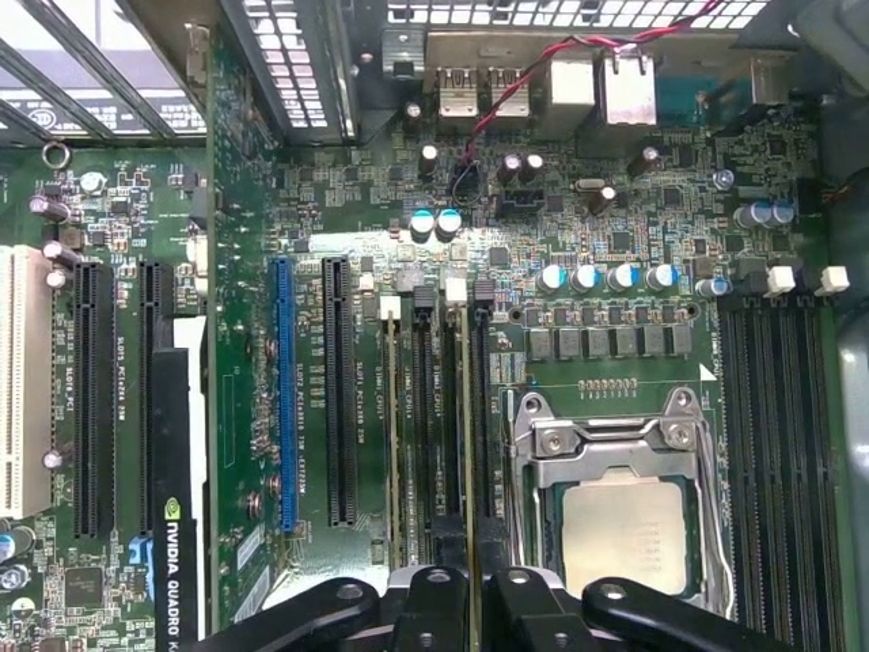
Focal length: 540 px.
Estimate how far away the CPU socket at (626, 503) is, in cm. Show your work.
True size ≈ 7.4 cm
Edge pixels: (511, 508), (716, 500)
Size in the image = √((716 - 511)² + (508 - 500)²) = 205 px
Distance = focal length · true size / size in the image = 540 · 7.4 / 205 = 19.5 cm
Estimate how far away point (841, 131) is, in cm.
19.6
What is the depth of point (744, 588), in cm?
19.1
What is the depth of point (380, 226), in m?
0.192
